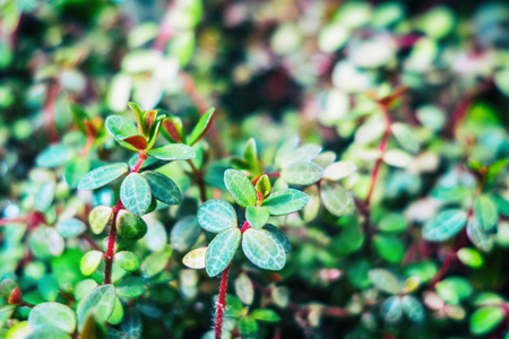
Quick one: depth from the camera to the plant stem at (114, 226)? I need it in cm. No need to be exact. About 17 cm from the camera.
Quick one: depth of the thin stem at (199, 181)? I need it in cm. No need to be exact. About 20 cm from the camera.
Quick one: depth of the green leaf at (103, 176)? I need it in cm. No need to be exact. About 16 cm from the camera.
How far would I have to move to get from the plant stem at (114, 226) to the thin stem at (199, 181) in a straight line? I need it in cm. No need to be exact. My estimate is 4 cm.
